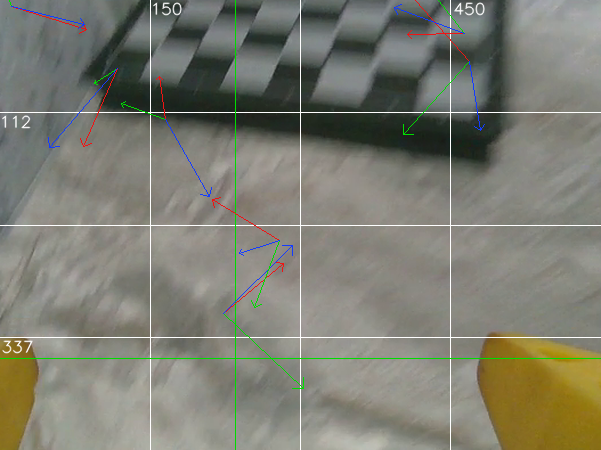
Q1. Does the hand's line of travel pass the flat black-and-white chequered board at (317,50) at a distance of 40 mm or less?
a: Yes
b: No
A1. b

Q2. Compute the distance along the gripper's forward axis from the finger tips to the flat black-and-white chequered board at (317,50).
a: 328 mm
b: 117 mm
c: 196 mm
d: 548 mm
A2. a

